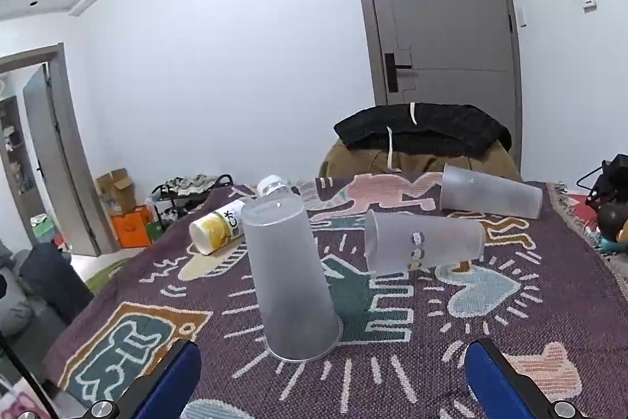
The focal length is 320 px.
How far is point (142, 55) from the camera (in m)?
1.723
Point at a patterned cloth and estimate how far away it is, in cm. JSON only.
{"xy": [429, 360], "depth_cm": 27.9}
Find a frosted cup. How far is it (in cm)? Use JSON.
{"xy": [291, 280], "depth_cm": 27.5}
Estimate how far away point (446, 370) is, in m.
0.265
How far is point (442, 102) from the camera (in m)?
1.621
